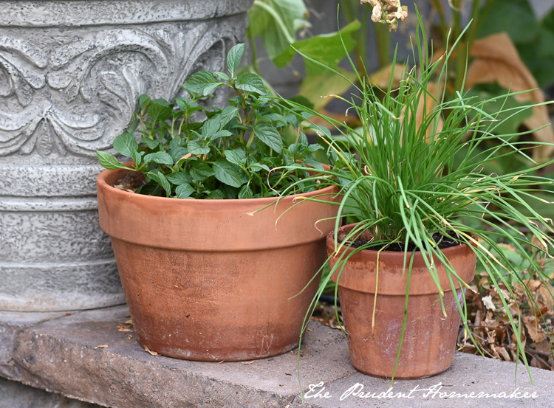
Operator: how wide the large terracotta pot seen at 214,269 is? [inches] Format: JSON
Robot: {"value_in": 8.2}
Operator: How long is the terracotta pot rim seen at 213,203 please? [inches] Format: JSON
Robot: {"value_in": 9.9}
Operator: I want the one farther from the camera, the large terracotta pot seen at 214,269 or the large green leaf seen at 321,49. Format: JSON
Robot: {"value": "large green leaf"}
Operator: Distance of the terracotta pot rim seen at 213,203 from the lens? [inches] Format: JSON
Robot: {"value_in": 36.1}
